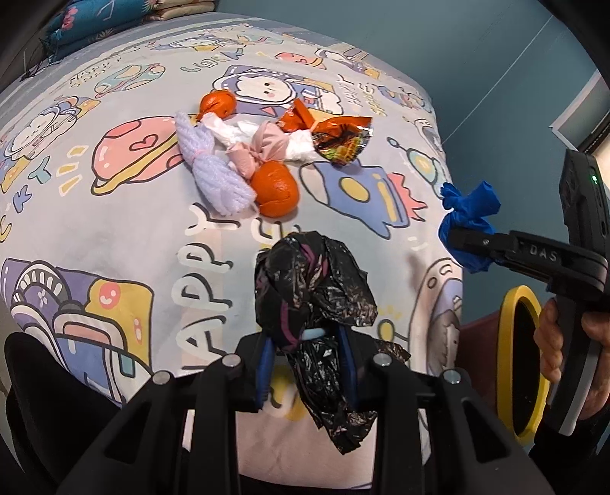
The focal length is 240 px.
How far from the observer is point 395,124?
461 millimetres

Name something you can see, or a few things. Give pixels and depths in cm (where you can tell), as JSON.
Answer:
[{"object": "lavender bag", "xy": [213, 171], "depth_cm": 19.1}, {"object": "crumpled black plastic bag", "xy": [312, 289], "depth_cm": 10.3}, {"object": "pink bag", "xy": [262, 149], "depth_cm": 22.3}, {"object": "orange snack wrapper", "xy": [335, 139], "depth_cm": 29.7}, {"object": "cartoon bedsheet", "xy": [114, 236], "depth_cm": 16.2}, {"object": "yellow-rimmed bin", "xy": [524, 366]}]

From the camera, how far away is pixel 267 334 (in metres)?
0.10

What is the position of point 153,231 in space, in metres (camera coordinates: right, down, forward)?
(-0.137, -0.025, 0.180)

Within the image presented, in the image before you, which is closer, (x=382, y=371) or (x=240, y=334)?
(x=382, y=371)

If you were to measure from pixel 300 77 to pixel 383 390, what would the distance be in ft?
1.97

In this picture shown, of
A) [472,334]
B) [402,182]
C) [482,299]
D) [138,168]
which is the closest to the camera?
[138,168]

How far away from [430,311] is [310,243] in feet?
0.69

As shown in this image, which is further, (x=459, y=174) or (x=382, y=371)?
(x=459, y=174)

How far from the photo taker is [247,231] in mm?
213

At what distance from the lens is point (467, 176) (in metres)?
0.95

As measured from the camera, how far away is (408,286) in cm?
24.9

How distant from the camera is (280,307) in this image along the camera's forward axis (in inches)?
3.60

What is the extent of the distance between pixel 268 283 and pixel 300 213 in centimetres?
16.3

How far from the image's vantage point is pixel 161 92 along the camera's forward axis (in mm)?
280

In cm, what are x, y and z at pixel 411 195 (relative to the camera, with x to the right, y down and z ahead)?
(16.9, -10.1, 33.9)

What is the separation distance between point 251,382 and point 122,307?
5.70 inches

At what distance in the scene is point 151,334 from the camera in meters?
0.14
